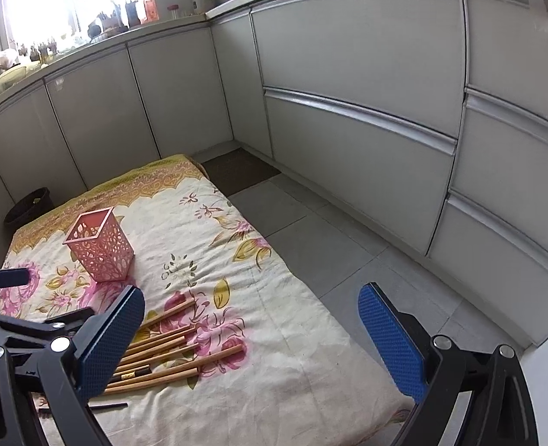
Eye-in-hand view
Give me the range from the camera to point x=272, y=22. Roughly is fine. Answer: approximately 67 centimetres
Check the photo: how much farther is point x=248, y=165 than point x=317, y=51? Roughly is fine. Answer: approximately 69 centimetres
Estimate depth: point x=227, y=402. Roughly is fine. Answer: approximately 23 centimetres
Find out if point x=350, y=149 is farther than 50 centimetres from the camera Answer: yes
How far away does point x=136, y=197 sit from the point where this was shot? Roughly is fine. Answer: approximately 58 centimetres
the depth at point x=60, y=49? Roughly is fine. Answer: approximately 96 centimetres
